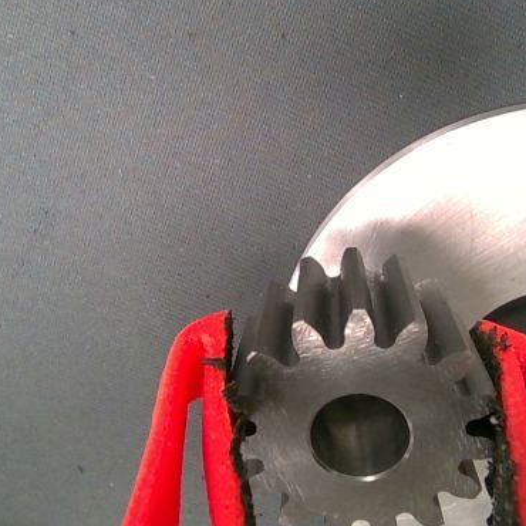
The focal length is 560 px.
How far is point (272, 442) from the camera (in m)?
0.082
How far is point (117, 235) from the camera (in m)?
0.142
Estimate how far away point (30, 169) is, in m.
0.138
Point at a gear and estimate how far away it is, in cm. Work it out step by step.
Pixel: (361, 418)
Endpoints: (240, 405), (491, 383)
Span in the image = sqrt((491 - 240)^2 + (405 - 383)^2) = 252 px
True span: about 3.6 cm
Distance = focal length * true span / span in the image = 560 * 3.6 / 252 = 8.0 cm
